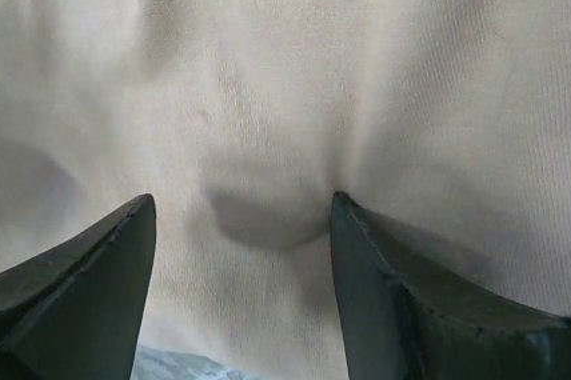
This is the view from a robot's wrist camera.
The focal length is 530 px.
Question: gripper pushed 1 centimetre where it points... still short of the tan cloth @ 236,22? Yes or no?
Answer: Yes

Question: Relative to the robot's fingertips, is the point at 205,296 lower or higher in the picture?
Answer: Lower

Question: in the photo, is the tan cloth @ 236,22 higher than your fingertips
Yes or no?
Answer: Yes

